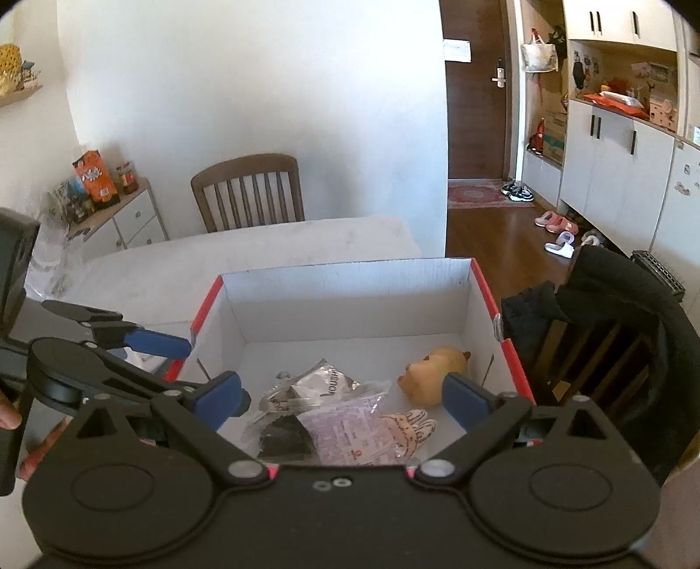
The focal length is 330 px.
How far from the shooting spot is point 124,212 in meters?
1.049

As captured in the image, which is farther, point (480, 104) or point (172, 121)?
point (480, 104)

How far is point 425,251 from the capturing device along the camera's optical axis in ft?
4.830

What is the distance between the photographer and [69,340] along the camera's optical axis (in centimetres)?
13.3

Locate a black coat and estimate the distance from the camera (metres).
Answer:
[613, 315], 0.408 metres

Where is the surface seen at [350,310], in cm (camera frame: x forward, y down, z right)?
(36.8, 1.2, 0.8)

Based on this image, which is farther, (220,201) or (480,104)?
(480,104)

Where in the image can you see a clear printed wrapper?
(350, 429)

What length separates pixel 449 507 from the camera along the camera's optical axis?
44 millimetres

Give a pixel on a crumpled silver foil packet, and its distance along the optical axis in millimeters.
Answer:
(315,385), 288 millimeters

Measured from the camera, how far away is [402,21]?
2.754 feet

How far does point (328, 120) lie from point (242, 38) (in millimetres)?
483

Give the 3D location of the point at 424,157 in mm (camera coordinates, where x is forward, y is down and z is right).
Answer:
(1193, -567, 323)

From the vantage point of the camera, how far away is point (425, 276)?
13.17 inches

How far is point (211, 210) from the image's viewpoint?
4.218 feet

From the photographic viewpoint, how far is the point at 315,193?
1292 mm

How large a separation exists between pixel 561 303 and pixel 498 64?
8.957ft

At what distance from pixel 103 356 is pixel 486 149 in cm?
318.2

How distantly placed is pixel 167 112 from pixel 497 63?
263.8 cm

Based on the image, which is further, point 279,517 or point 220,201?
point 220,201

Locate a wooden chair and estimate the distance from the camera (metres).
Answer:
(250,193), 1.277 metres

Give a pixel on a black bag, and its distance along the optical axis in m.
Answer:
(285, 438), 0.275 m

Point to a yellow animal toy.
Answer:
[438,377]
